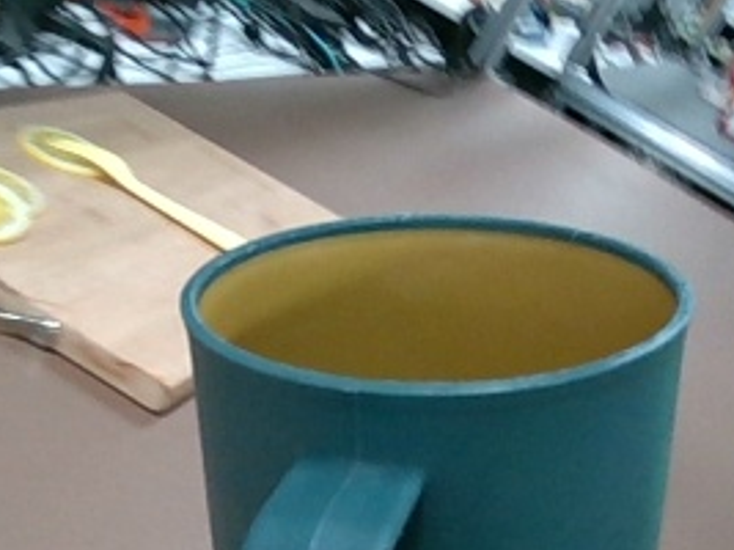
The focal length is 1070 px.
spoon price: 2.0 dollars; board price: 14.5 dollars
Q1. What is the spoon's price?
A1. The spoon's price is 2.0 dollars.

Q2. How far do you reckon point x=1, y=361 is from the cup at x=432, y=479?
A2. 16 inches.

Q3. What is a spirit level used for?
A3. A spirit level is used to check whether a surface is perfectly horizontal or vertical.

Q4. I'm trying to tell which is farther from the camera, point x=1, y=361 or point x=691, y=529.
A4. Point x=691, y=529.

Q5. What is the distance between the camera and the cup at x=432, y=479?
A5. 5 inches.

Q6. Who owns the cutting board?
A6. The photo can't tell me who owns the cutting board.

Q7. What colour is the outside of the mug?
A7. Teal blue

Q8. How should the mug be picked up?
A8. Grip it by the handle and keep it upright so nothing inside spills.

